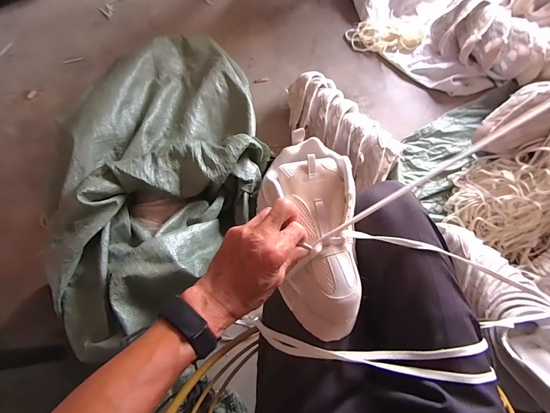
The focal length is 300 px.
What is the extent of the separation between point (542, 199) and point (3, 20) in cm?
202.7

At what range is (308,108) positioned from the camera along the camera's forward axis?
920 mm

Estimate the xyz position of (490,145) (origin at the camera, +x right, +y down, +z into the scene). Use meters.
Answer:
(0.642, -0.181, 0.898)

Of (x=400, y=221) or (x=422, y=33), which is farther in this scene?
(x=422, y=33)

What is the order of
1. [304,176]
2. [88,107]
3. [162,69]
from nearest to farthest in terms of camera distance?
[304,176]
[88,107]
[162,69]

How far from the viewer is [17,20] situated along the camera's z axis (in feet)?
4.081

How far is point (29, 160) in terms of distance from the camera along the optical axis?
1.026 metres

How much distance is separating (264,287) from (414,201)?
0.241 metres

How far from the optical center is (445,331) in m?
0.362

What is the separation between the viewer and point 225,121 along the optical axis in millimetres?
895

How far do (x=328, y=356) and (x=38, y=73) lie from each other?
137.2cm

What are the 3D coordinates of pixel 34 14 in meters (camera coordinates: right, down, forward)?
(-0.988, -0.788, 1.237)

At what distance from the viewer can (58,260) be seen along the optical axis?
676 millimetres

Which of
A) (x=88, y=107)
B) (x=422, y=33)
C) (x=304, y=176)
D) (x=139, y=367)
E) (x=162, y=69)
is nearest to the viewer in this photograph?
(x=139, y=367)

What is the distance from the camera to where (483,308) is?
682 mm

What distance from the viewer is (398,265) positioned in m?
0.388

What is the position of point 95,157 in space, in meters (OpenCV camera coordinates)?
(-0.439, -0.119, 0.737)

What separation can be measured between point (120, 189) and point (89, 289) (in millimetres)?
231

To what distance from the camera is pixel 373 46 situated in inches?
44.53

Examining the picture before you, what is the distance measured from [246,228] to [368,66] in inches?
40.06

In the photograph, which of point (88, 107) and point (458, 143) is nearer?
point (88, 107)

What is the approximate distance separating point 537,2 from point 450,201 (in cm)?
88.0

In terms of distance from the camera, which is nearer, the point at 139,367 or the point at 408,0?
the point at 139,367
